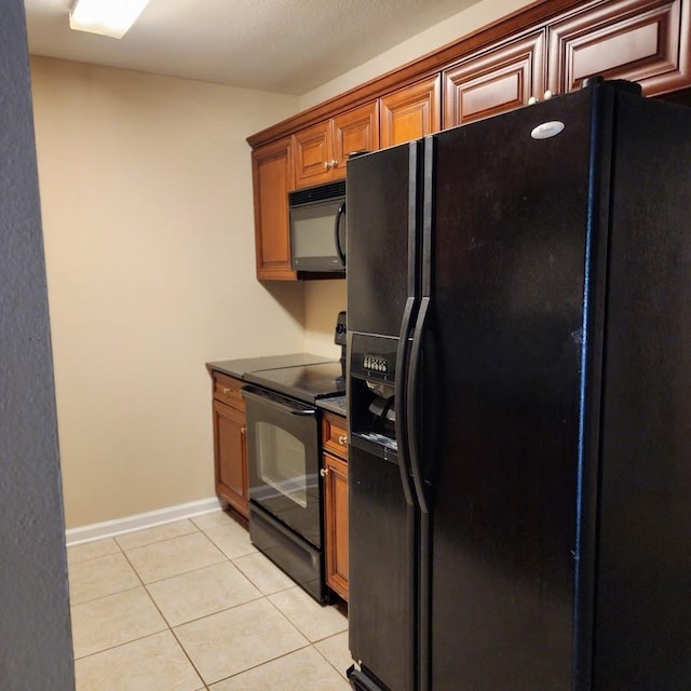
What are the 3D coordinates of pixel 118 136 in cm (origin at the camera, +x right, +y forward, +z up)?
(-120, 305, 110)

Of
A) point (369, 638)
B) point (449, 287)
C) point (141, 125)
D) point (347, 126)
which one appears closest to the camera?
point (449, 287)

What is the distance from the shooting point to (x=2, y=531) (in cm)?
54

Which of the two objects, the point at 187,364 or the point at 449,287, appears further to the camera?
the point at 187,364

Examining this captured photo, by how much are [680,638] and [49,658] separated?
59.2 inches

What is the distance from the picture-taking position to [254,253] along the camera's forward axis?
3518mm

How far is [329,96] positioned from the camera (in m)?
3.30

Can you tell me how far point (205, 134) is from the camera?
10.8 feet

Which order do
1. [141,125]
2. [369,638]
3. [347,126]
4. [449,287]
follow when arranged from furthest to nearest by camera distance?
1. [141,125]
2. [347,126]
3. [369,638]
4. [449,287]

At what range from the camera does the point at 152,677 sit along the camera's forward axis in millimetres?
2066

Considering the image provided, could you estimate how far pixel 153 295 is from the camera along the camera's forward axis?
10.6 ft

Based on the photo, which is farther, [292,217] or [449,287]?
[292,217]

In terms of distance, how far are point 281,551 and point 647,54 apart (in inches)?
94.7

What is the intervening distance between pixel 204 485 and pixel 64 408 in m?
0.93

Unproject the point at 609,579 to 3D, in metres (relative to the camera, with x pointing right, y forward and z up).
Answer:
(0.58, 1.28, -0.52)

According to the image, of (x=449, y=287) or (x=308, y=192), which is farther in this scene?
(x=308, y=192)

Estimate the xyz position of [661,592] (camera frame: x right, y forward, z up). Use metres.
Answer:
(0.76, 1.40, -0.60)

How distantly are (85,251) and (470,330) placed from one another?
2.35m

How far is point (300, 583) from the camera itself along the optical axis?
2.63 meters

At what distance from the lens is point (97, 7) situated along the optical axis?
2.21m

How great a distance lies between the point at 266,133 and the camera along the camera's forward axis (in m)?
3.19

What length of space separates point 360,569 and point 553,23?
1.76 m

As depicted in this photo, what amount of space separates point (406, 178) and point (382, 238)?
18 cm
